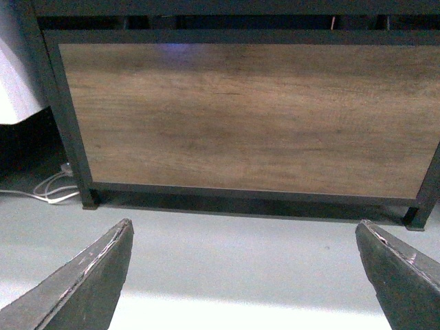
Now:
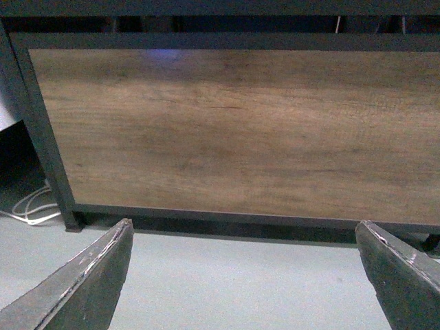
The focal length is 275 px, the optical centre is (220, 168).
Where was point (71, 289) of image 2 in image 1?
on the gripper
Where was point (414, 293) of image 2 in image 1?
on the gripper
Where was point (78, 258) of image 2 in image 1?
on the gripper
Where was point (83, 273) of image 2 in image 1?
on the gripper
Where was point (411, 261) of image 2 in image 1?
on the gripper
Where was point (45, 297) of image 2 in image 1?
on the gripper
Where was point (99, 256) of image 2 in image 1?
on the gripper
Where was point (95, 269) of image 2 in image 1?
on the gripper
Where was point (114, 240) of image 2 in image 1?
on the gripper
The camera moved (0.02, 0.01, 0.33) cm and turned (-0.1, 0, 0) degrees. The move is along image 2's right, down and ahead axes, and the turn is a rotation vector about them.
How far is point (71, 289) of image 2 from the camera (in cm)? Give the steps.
Match in image 1: it moves with the camera, so can't triangulate
Estimated depth ≈ 6.6 cm
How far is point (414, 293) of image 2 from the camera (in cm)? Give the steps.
Match in image 1: it moves with the camera, so can't triangulate
Estimated depth ≈ 7.3 cm
